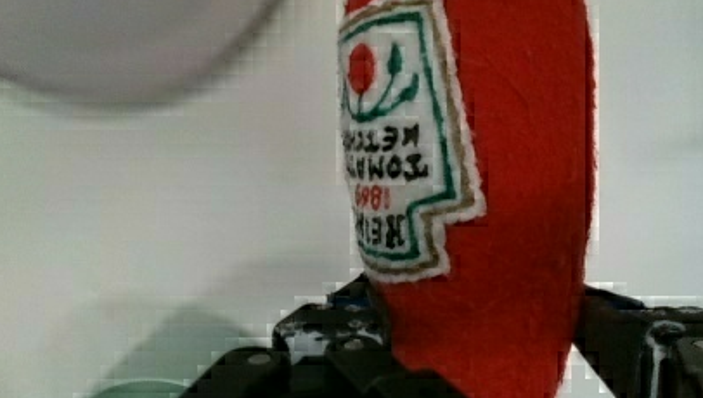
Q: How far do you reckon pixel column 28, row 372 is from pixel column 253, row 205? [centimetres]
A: About 15.0 centimetres
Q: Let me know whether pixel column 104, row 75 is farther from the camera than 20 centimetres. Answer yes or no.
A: Yes
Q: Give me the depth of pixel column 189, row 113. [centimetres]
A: About 31.3 centimetres
